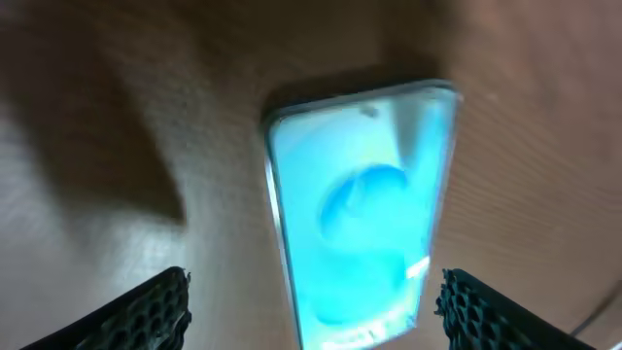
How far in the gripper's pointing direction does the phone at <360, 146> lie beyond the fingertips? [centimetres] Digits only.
2.8
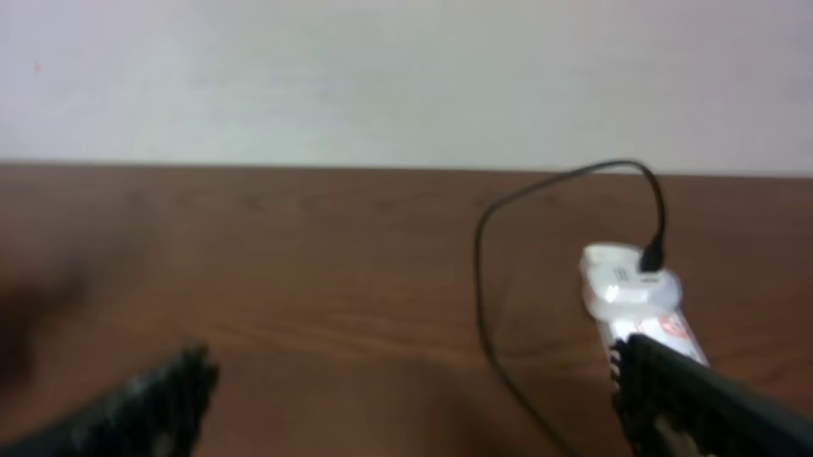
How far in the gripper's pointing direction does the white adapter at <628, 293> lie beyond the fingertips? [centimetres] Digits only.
20.9
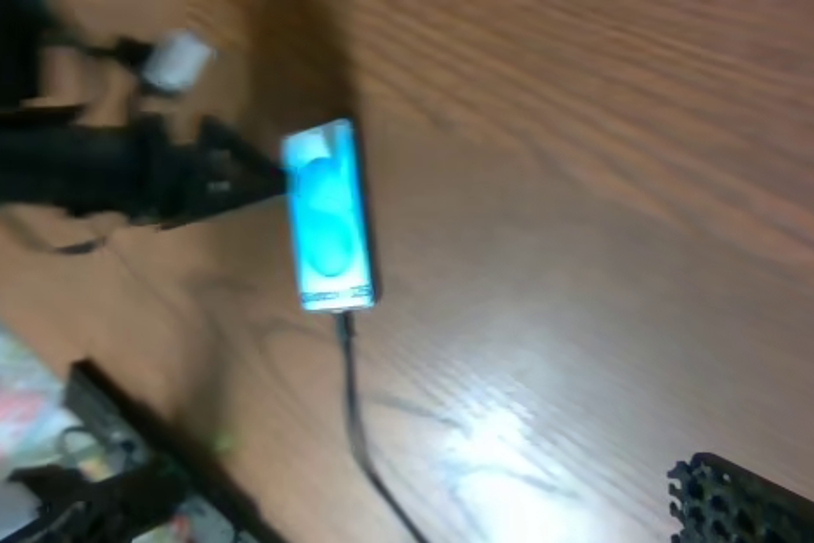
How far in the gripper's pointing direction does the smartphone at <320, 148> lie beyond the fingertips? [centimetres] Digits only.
37.7
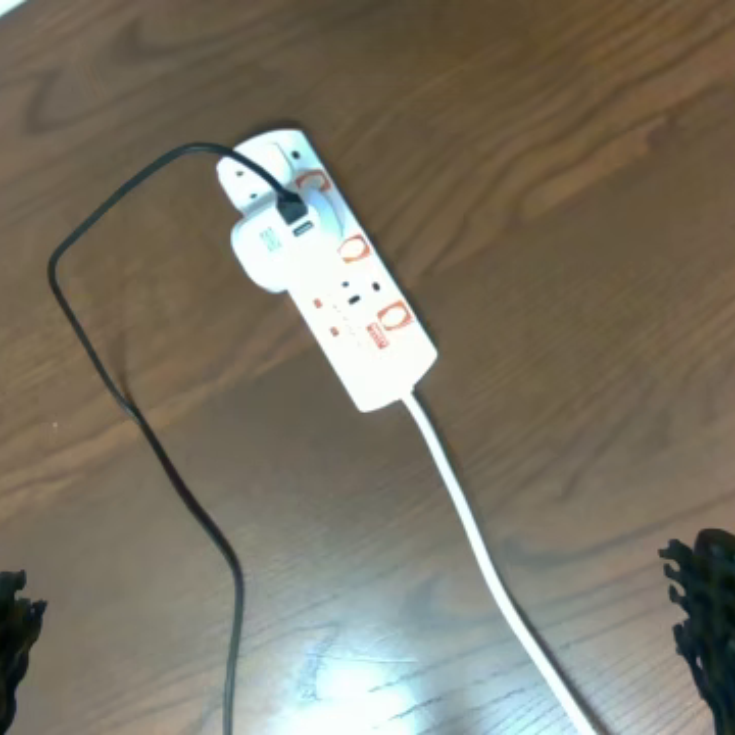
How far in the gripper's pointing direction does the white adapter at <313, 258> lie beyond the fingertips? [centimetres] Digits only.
34.3
